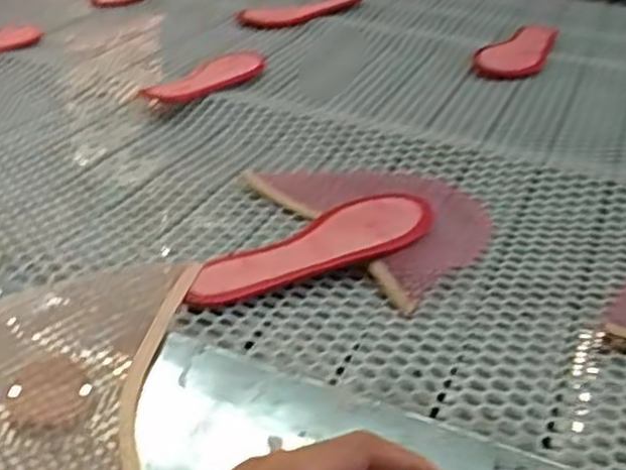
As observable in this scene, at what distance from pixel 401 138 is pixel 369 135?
0.112ft

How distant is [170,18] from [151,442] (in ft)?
3.177

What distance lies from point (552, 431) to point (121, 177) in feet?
1.511

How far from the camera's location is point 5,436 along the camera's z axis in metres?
0.414

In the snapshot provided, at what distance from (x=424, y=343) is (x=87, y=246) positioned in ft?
0.911

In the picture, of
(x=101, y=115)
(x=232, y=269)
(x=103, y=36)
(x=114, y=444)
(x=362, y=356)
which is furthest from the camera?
(x=103, y=36)

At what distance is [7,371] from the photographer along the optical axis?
45.1 centimetres

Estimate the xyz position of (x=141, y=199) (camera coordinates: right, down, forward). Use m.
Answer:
(-0.157, -0.033, 0.703)

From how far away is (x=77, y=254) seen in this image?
1.956 ft

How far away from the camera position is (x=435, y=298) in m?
0.577

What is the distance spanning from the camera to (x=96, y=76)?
0.973 m

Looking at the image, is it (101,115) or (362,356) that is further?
(101,115)

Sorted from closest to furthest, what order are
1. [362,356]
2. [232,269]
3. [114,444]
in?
[114,444], [362,356], [232,269]

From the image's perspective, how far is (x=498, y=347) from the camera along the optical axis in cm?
53.4

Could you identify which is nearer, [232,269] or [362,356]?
[362,356]

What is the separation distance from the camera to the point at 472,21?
1212 mm

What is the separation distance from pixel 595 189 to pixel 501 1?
681mm

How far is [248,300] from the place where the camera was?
0.557 m

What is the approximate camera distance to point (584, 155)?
0.806 metres

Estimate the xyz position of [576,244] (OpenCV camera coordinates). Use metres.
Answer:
(0.222, 0.008, 0.661)

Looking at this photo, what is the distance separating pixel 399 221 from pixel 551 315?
0.465ft

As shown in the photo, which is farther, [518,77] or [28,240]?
[518,77]

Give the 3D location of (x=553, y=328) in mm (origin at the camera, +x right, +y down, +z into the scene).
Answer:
(172, 67, 559)
